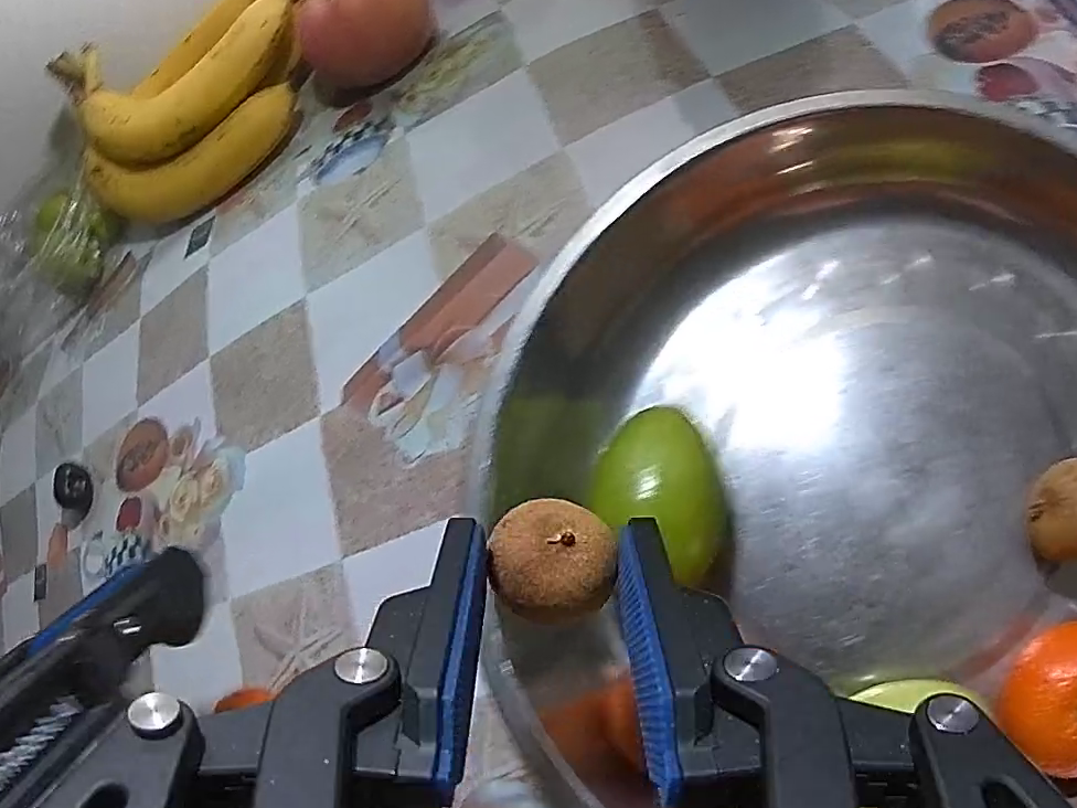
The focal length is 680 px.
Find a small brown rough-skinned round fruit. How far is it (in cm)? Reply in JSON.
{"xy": [553, 557], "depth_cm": 12.4}
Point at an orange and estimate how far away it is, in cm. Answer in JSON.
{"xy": [1069, 695], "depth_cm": 10.6}
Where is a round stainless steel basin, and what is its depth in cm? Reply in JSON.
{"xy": [932, 181], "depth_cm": 18.4}
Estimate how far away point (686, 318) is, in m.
0.215
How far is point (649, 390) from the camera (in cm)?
21.3
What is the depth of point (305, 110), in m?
0.371
